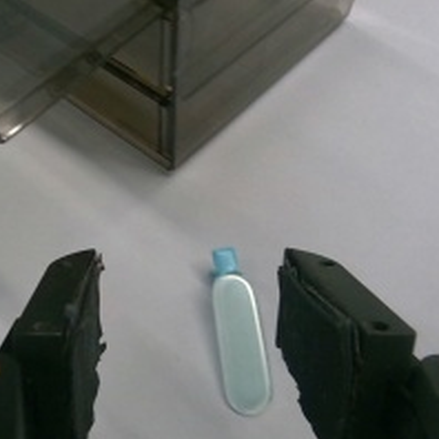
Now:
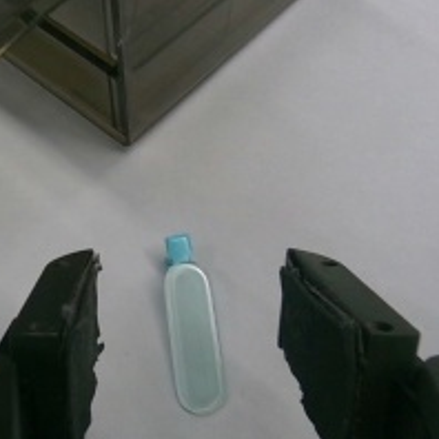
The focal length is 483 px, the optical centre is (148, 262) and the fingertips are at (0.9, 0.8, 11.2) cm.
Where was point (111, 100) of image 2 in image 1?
[160, 128]
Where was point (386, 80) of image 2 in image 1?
[409, 113]
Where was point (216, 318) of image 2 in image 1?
[261, 324]
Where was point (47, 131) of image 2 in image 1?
[96, 158]
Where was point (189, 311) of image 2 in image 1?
[236, 319]
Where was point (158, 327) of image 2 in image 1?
[206, 333]
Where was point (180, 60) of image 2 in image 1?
[222, 93]
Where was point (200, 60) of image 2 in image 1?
[236, 95]
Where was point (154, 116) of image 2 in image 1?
[195, 143]
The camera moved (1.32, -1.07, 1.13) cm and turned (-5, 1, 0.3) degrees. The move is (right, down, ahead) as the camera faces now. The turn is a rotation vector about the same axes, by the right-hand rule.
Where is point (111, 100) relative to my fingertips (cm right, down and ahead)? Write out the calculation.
Match in image 1: (160, 128)
Lens distortion: small
Corrected for the turn = (160, 128) rotated by (5, -1, -0.3) degrees = (151, 81)
Parallax in x = 151 - 111 = 40 px
Pixels from centre = 151 - 148 = 3 px
Depth = (focal length · move right - pixels from centre · move ahead) / parallax = (483 · 1.32 - 3 · 1.13) / 40 = (637.56 - 3.39) / 40 = 634.17 / 40 = 15.9 cm
Right of the camera = (x - centre x) · depth / focal length = (111 - 148) · 15.9 / 483 = -1.2 cm
Down from the camera = (y - centre y) · depth / focal length = (100 - 262) · 15.9 / 483 = -5.3 cm
From the fingertips = (right, down, depth) - fingertips = (-1.2, -5.3, 15.9) - (0.9, 0.8, 11.2) = (-2.1, -6.1, 4.7) cm
Is that point where the fingertips would close? no
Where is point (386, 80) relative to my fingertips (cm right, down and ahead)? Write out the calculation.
Match in image 1: (409, 113)
Lens distortion: small
Corrected for the turn = (409, 113) rotated by (5, -1, -0.3) degrees = (405, 66)
Parallax in x = 405 - 386 = 19 px
Pixels from centre = 405 - 148 = 257 px
Depth = (focal length · move right - pixels from centre · move ahead) / parallax = (483 · 1.32 - 257 · 1.13) / 19 = (637.56 - 290.41) / 19 = 347.15 / 19 = 18.3 cm
Right of the camera = (x - centre x) · depth / focal length = (386 - 148) · 18.3 / 483 = 9.0 cm
Down from the camera = (y - centre y) · depth / focal length = (80 - 262) · 18.3 / 483 = -6.9 cm
From the fingertips = (right, down, depth) - fingertips = (9.0, -6.9, 18.3) - (0.9, 0.8, 11.2) = (8.1, -7.7, 7.1) cm
Is that point where the fingertips would close? no
